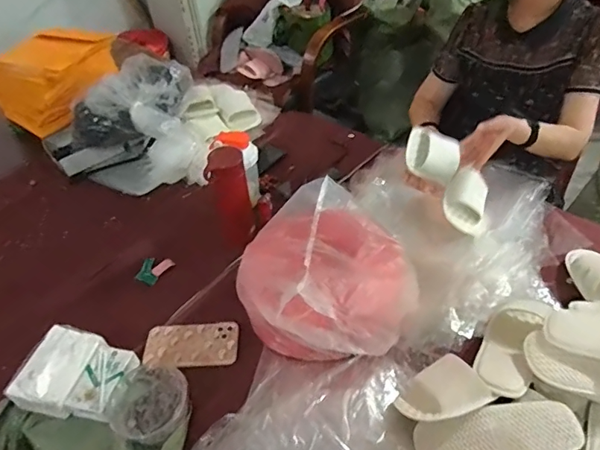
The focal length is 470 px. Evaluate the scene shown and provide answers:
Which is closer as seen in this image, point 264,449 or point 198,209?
point 264,449

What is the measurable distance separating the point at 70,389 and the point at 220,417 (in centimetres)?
23.7

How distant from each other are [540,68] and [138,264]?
98.0 centimetres

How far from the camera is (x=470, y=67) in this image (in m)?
1.13

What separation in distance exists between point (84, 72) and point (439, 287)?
1.05m

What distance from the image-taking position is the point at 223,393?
77.7 centimetres

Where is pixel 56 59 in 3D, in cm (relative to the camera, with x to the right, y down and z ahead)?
(-61.2, -41.7, 123.8)

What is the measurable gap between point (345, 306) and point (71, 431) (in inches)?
18.79

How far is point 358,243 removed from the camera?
2.663 feet

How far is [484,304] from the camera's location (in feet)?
2.69

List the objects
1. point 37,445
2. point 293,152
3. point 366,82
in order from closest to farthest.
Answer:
point 37,445 → point 293,152 → point 366,82

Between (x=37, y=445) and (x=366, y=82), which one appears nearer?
(x=37, y=445)

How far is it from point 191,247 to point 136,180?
0.911 feet

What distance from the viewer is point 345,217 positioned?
840 millimetres

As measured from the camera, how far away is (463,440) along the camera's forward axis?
2.157ft

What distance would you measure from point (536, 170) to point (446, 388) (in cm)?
66.0

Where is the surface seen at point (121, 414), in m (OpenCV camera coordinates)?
(-0.272, 0.292, 0.745)

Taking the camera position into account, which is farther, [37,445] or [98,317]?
[98,317]

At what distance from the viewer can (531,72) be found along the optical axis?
1050mm

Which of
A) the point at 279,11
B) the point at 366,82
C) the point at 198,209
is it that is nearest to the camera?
the point at 198,209

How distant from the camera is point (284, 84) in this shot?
6.006 feet

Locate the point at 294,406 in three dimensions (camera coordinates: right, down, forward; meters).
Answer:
(-0.008, 0.278, 0.719)

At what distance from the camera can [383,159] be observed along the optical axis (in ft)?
3.79
